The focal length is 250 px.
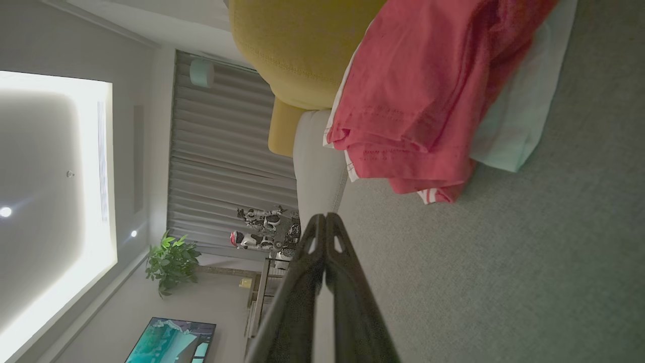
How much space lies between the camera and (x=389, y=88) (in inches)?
6.27

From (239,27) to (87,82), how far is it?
284.3 cm

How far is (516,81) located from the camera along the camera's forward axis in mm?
139

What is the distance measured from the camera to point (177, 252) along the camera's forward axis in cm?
335.3

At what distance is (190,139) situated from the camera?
3654mm

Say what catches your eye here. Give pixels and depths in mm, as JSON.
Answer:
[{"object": "red garment", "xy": [429, 91], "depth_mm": 137}]

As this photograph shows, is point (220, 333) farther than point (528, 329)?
Yes

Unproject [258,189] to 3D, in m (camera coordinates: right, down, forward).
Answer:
(-1.038, -0.194, 4.017)

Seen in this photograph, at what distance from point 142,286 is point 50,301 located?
0.952 metres

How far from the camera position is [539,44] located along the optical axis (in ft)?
0.423

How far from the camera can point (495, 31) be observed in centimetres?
11.7

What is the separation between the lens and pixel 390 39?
0.636 ft

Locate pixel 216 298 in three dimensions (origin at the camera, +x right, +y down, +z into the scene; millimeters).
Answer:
(-1427, 1306, 3323)

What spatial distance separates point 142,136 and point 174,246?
1595mm

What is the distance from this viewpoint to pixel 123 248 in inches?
135.52

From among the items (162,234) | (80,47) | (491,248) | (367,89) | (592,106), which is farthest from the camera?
(162,234)

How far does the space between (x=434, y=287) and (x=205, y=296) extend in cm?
374.7

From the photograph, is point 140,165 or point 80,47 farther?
point 140,165
